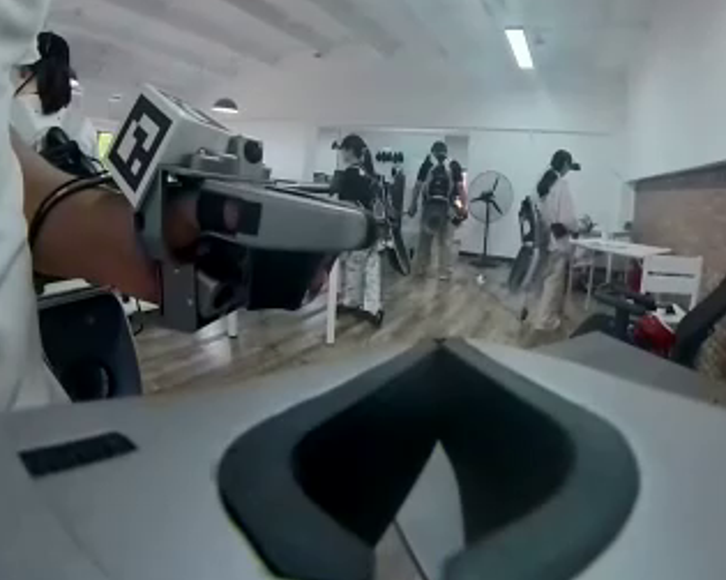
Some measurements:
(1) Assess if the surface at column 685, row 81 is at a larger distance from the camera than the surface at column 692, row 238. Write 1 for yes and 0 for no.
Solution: 0
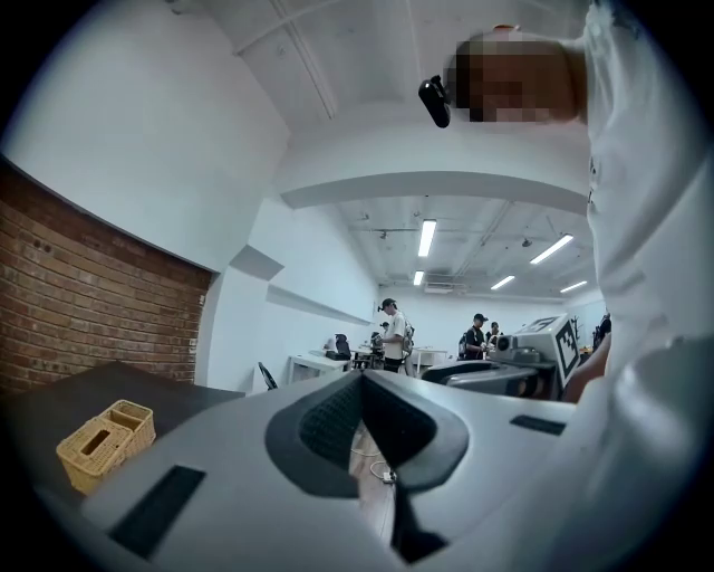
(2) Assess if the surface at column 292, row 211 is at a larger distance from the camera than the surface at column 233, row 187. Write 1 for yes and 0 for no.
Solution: 1
